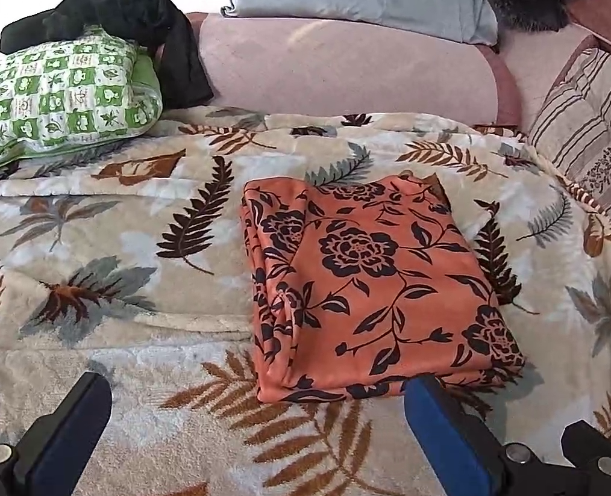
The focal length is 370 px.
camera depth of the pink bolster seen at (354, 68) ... 25.8 in.
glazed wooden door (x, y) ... Glazed wooden door not found.
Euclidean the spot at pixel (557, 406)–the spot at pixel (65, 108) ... 29.3 in.
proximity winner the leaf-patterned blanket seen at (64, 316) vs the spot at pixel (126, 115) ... The leaf-patterned blanket seen at (64, 316).
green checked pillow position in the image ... (41, 111)
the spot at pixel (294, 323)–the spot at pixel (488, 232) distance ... 13.3 in.
